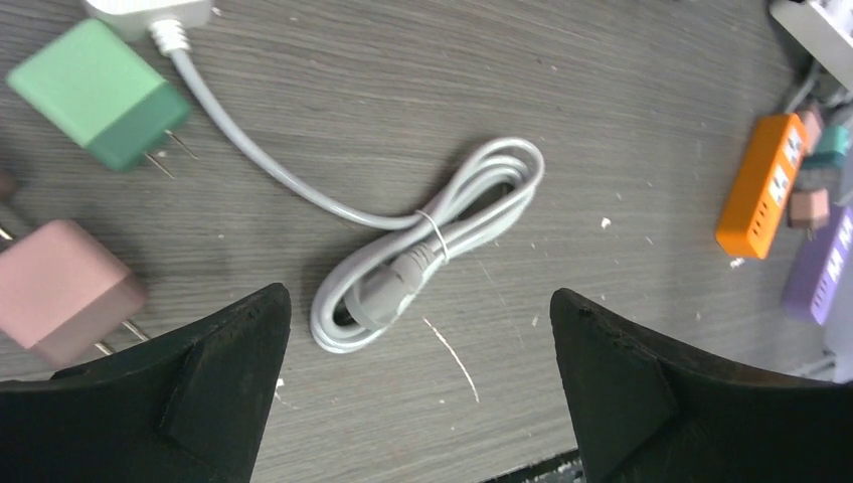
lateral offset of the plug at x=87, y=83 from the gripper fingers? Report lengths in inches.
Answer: 5 in to the left
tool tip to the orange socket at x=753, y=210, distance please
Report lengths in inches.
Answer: 17 in
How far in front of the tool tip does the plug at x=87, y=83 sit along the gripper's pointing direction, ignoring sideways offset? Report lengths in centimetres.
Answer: 7 cm
